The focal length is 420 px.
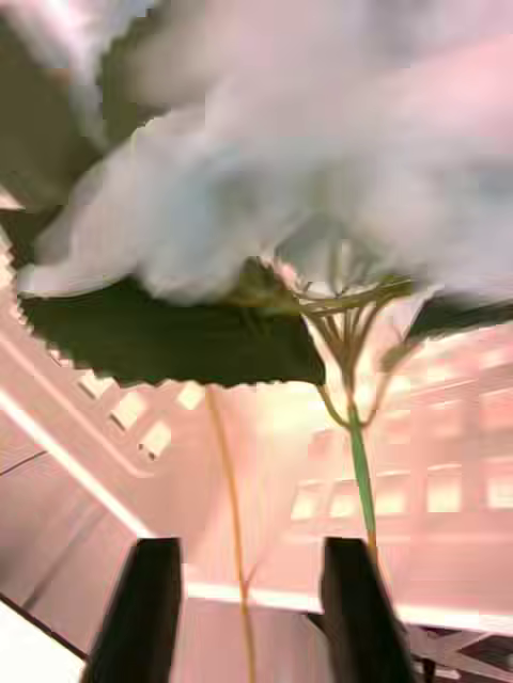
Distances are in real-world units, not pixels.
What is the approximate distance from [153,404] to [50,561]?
1599 mm

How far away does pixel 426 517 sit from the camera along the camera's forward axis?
0.185 metres

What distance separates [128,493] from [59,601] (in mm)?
1616

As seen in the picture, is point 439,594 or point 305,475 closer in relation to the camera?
point 439,594

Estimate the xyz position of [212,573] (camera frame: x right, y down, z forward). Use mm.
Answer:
(-24, 133, 238)

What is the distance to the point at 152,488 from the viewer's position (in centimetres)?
24.8

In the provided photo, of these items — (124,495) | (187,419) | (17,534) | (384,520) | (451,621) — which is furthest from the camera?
(17,534)

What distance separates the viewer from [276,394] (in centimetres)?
28.3

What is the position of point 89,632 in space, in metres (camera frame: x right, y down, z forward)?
(-0.598, 1.058, 1.505)

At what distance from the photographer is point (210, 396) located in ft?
0.980

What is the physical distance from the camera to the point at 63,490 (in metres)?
1.625

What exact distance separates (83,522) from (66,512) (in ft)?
0.265

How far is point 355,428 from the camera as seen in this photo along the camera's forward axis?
255 millimetres

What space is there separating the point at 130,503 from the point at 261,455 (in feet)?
0.308

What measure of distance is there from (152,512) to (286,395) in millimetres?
110

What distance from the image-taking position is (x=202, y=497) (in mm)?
270

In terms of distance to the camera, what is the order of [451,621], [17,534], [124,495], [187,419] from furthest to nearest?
[17,534]
[187,419]
[124,495]
[451,621]

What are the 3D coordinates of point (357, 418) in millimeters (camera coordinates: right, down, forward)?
(64, 48, 259)

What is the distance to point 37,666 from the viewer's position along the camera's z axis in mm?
1115

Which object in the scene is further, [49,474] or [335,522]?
[49,474]

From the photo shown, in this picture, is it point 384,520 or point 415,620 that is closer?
point 415,620

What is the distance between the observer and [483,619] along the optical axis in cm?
14.4

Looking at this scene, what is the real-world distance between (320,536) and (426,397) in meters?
0.094
